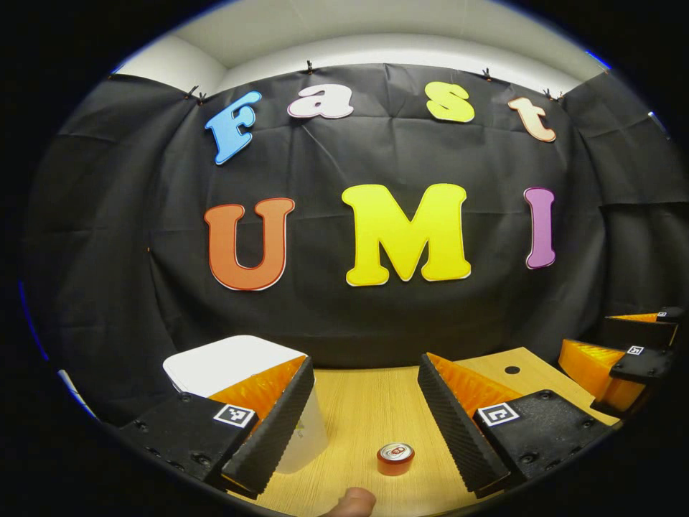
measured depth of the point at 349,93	60.4 cm
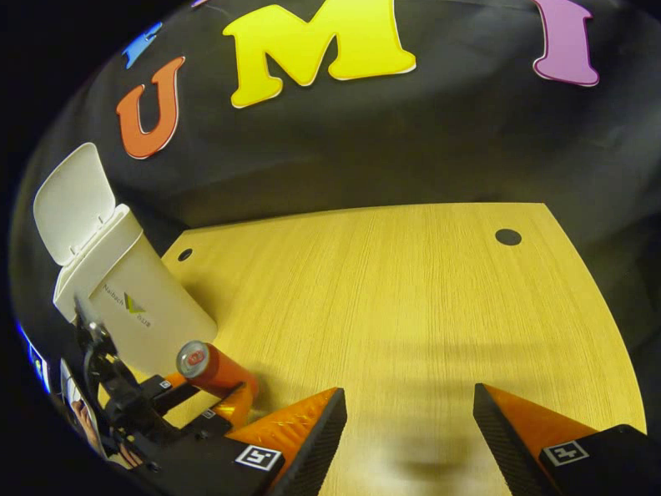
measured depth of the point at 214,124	50.7 cm
